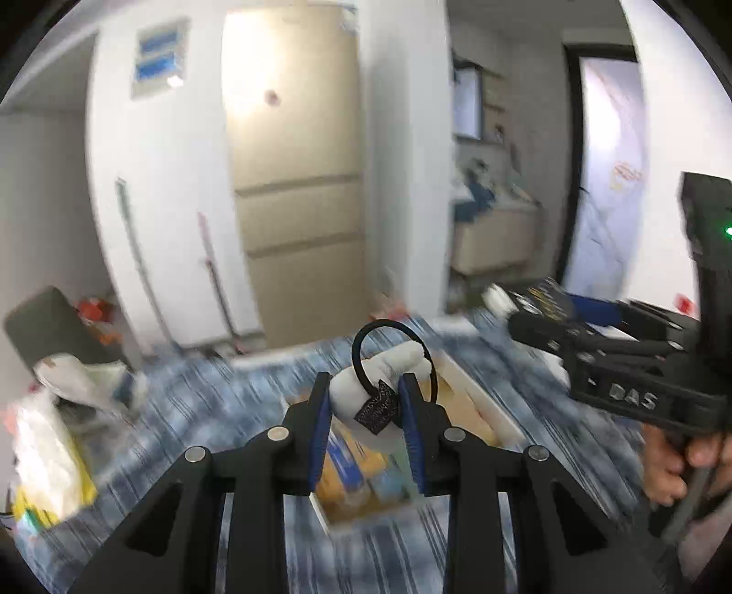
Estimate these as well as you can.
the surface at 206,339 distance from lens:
163 cm
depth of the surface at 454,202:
137 cm
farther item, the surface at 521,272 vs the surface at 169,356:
the surface at 521,272
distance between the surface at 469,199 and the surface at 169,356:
208 cm
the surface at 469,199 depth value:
134 cm
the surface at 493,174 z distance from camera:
183 cm
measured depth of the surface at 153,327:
143 cm
